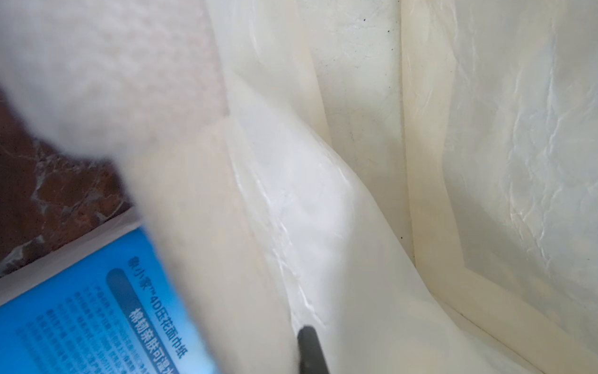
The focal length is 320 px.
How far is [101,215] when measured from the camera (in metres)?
0.195

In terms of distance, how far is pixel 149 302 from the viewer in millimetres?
146

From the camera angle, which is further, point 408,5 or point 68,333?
point 408,5

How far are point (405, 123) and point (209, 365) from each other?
0.226 metres

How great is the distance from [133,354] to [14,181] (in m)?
0.110

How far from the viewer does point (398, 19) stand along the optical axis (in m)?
0.253

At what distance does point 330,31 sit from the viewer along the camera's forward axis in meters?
0.241

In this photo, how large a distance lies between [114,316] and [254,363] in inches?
3.96

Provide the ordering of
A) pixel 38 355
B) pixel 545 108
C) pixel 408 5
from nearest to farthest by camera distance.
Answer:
pixel 38 355 → pixel 545 108 → pixel 408 5

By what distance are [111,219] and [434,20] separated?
0.247 m

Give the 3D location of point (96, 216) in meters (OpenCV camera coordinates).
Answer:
(-0.122, 0.016, 0.194)

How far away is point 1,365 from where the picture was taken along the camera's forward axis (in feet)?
0.387

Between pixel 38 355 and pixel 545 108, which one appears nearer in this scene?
pixel 38 355

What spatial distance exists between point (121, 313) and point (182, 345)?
0.032m

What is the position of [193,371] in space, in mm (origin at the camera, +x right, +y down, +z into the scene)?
(-50, 82, 159)

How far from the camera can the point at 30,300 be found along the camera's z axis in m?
0.123

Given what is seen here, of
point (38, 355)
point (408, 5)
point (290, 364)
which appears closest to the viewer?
point (290, 364)

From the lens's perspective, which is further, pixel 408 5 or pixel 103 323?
pixel 408 5

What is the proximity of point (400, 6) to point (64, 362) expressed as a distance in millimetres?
292

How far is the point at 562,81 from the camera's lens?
16.7 centimetres

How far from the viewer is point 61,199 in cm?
18.3

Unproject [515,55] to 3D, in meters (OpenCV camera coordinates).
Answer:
(0.128, -0.073, 0.182)

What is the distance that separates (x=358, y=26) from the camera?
0.816 ft
